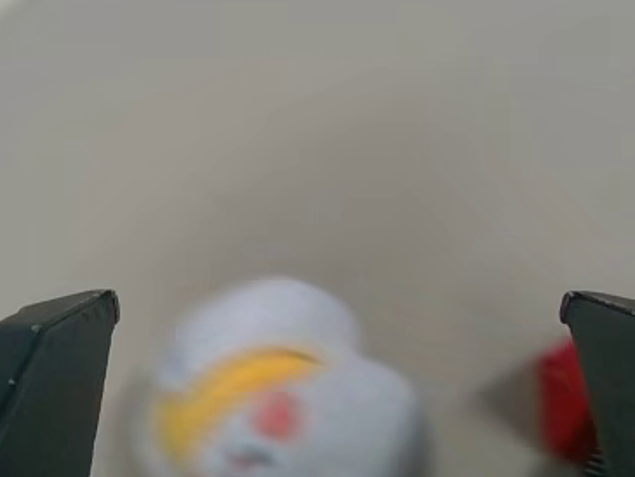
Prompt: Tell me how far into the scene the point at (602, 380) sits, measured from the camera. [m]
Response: 0.09 meters

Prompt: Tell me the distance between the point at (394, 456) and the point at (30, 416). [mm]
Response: 102 millimeters

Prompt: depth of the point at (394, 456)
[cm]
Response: 15 centimeters

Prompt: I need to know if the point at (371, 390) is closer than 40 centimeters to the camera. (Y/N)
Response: Y

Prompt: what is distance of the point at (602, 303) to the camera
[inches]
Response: 4 inches

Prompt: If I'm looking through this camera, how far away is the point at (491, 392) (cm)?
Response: 16 centimeters

